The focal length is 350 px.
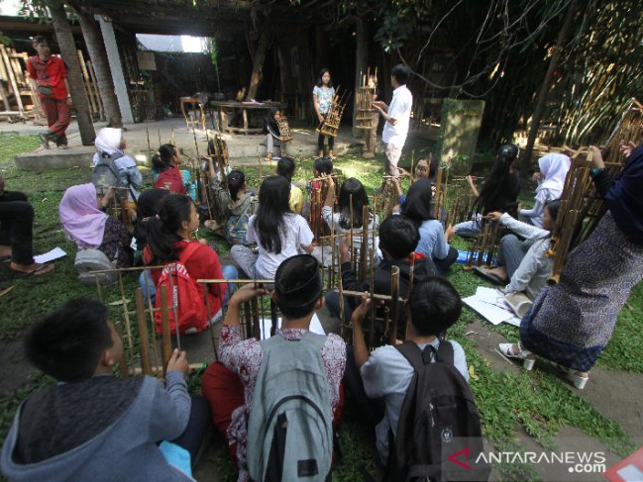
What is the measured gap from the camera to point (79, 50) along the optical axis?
11.7m

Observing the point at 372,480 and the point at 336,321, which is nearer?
the point at 372,480

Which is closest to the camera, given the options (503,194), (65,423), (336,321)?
(65,423)

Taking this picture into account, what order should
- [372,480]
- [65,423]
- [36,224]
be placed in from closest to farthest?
1. [65,423]
2. [372,480]
3. [36,224]

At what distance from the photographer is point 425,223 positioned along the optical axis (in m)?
3.07

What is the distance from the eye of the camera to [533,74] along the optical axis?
727cm

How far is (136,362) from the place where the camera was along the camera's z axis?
2.54 metres

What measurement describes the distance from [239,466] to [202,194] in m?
3.59

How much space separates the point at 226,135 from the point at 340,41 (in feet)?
14.9

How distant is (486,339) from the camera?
2829mm

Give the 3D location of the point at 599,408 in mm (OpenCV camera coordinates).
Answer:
(1852, 1113, 2247)

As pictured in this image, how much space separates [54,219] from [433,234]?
4878 mm

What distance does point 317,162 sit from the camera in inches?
157

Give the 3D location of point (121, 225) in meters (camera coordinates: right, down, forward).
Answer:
(-1.95, -0.15, 3.45)

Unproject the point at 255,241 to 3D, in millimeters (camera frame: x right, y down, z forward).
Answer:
(-592, 0, 3141)

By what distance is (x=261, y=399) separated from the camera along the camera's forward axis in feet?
4.46

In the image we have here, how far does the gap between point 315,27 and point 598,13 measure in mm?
7161

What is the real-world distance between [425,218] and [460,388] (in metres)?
1.90

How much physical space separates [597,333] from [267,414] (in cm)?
210

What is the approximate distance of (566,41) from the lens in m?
6.55

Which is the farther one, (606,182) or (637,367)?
(637,367)

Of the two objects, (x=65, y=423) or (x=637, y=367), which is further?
(x=637, y=367)

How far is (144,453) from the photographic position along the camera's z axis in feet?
4.16
